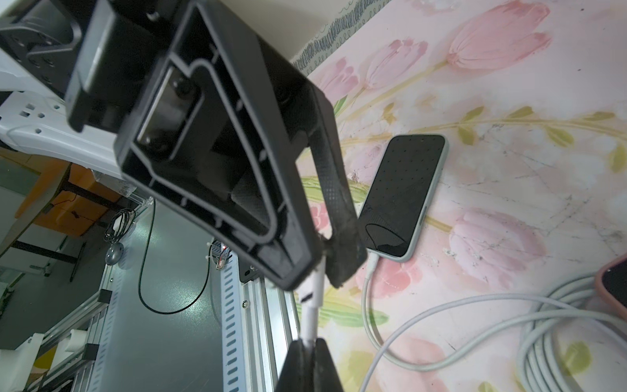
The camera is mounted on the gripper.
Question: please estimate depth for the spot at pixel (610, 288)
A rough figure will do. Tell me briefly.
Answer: 178 millimeters or so.

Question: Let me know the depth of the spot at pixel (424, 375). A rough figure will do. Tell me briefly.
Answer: 232 millimeters.

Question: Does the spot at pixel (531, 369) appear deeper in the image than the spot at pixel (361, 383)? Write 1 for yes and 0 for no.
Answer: 0

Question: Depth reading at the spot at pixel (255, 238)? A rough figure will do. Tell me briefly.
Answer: Around 76 millimeters.

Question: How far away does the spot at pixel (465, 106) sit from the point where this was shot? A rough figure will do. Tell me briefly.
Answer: Roughly 329 millimeters from the viewpoint.

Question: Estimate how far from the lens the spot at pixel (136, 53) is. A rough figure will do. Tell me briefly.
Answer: It's roughly 85 millimeters from the lens.

